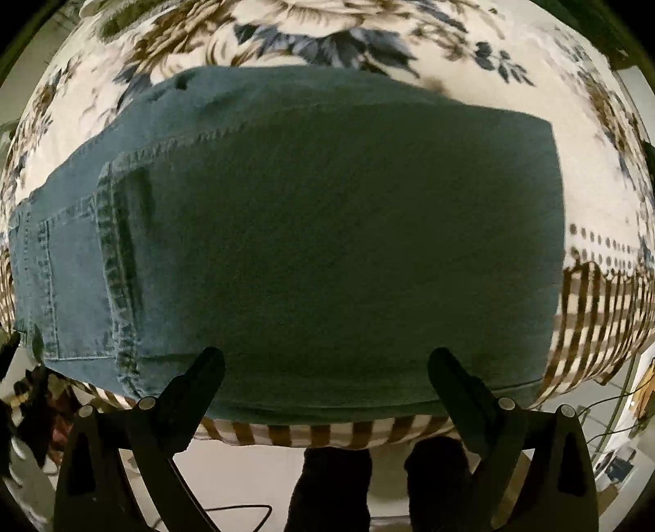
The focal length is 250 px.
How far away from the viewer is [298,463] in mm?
583

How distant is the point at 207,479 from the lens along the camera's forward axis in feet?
2.042

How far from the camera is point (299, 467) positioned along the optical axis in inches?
23.00
